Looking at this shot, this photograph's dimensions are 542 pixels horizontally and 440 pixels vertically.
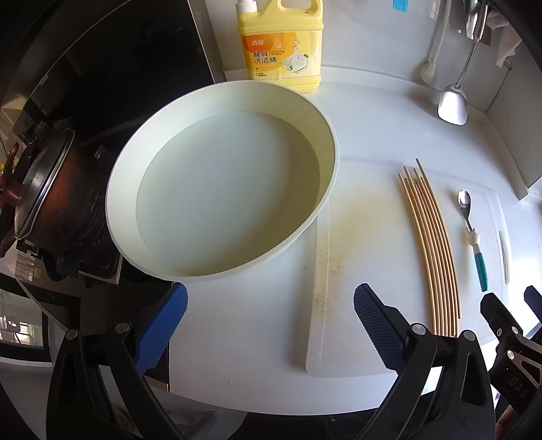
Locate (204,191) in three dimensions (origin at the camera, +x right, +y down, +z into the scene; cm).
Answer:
(-8.2, -4.2, 24.7)

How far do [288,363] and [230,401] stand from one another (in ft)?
0.282

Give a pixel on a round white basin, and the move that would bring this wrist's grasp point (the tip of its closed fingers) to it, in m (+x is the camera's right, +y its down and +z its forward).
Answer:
(220, 183), offset (-0.061, -0.087, 0.119)

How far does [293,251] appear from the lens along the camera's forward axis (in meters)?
0.229

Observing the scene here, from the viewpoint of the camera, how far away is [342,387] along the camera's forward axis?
0.531 feet

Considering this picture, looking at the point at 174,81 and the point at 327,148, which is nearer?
the point at 327,148

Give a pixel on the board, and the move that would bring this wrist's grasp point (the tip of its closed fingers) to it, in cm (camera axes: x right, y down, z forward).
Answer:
(366, 237), offset (10.9, -2.1, 8.7)

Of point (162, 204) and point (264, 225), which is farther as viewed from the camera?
point (162, 204)

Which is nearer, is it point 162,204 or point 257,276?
point 257,276

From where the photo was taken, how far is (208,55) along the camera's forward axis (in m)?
0.270

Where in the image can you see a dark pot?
(44, 200)

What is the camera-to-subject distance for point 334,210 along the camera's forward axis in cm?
23.4

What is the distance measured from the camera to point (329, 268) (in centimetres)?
21.0

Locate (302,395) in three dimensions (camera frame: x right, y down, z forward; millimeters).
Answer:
(35, 182, 166)

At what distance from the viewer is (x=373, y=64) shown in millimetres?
304

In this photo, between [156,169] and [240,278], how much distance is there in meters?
0.205

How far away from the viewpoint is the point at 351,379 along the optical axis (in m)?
0.163

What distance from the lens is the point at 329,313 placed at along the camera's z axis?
0.632 ft

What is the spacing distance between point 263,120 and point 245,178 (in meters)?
0.110

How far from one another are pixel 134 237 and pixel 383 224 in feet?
0.993
